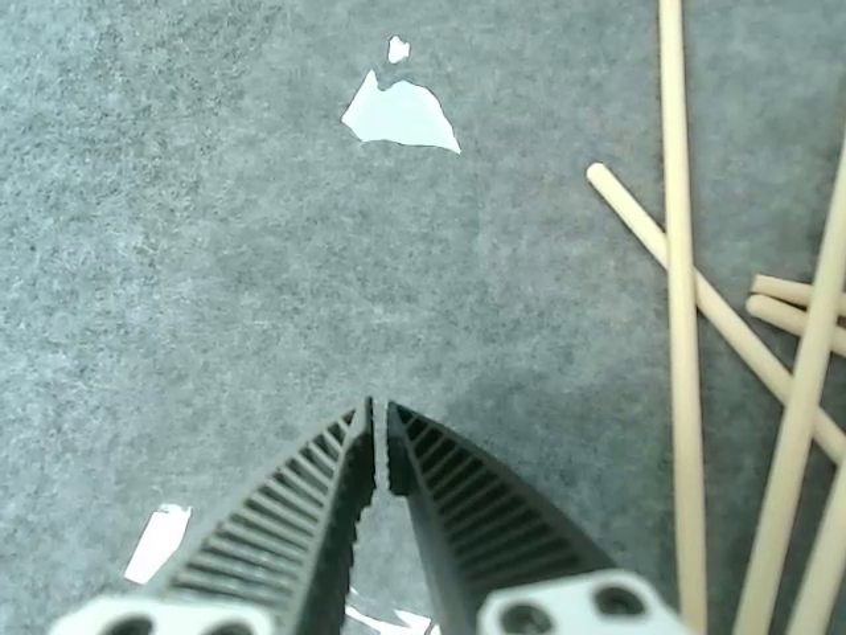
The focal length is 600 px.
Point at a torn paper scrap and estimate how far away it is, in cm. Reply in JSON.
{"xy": [403, 113], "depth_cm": 16.2}
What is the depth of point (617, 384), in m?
0.138
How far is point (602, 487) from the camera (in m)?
0.134
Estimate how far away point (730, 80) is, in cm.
14.7
